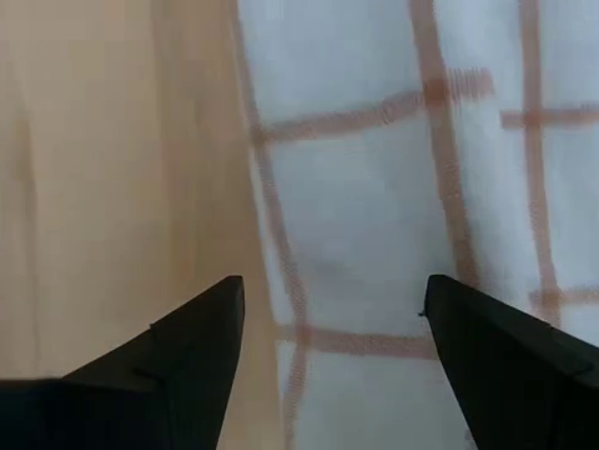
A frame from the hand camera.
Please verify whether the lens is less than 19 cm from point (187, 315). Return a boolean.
true
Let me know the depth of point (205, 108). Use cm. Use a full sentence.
The depth of point (205, 108) is 14 cm.
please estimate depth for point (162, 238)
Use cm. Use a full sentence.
The distance from the camera to point (162, 238) is 14 cm.
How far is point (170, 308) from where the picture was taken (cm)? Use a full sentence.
Seen from the camera, point (170, 308) lies at a depth of 15 cm.
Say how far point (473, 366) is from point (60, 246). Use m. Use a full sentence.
The segment joining point (473, 366) and point (60, 246) has a length of 0.14 m.
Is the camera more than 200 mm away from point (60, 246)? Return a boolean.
false
